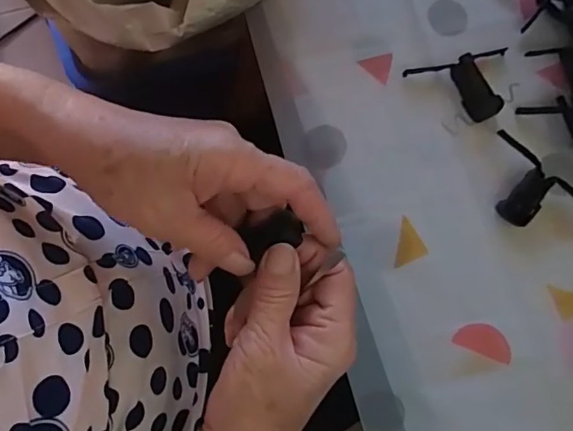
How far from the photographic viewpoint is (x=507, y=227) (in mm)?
381

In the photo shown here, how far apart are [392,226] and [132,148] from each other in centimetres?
20.1

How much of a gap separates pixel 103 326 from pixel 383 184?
0.212 meters

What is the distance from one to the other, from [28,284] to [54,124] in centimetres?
8.2

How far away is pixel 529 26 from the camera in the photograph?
1.357 ft

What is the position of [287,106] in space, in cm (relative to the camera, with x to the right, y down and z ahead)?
(-0.1, -8.0, 37.3)

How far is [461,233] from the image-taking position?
0.373m

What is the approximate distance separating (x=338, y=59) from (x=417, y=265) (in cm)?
15.9

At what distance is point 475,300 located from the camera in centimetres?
36.5

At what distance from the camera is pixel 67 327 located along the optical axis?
25.3 cm

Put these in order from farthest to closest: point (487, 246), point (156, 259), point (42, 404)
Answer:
point (487, 246)
point (156, 259)
point (42, 404)

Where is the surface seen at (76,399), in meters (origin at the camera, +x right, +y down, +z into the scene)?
(-0.107, 0.094, 0.247)

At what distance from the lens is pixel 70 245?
28.1cm

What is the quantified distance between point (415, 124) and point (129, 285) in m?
0.232

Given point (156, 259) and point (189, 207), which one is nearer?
point (189, 207)

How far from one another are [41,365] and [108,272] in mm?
74

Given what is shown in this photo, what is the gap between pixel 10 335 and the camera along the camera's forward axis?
0.716 ft

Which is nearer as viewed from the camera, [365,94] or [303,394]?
[303,394]

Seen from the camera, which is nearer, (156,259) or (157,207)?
(157,207)

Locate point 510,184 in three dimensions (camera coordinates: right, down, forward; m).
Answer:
(0.158, -0.023, 0.388)

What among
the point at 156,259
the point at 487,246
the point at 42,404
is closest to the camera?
the point at 42,404

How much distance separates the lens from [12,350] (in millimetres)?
218

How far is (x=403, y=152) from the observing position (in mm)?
377
